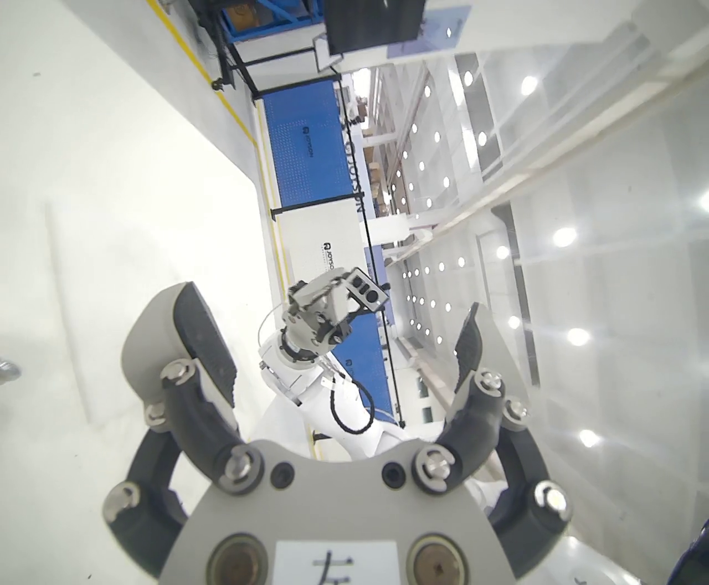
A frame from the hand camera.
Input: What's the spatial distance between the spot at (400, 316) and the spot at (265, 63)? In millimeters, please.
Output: 7019 mm.
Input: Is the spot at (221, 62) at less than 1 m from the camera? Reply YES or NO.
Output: NO.
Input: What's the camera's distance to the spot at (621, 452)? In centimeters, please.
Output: 458.2 cm.
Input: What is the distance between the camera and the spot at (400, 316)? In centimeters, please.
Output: 839.9 cm.
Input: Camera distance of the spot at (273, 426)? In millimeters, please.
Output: 2364 mm.
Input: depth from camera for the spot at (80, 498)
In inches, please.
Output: 7.7 in.
